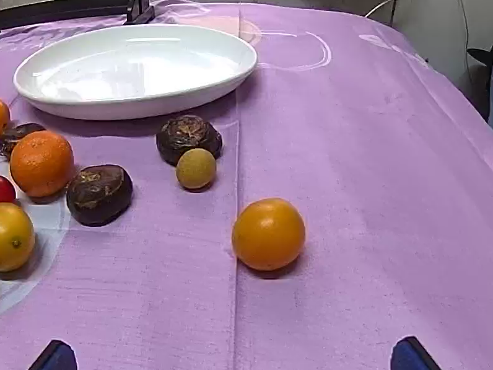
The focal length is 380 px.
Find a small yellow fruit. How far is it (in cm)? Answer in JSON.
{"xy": [196, 165], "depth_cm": 23.8}
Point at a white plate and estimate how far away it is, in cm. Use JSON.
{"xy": [127, 70], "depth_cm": 38.5}
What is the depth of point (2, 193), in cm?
21.0
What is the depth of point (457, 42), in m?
1.029
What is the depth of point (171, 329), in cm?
17.1
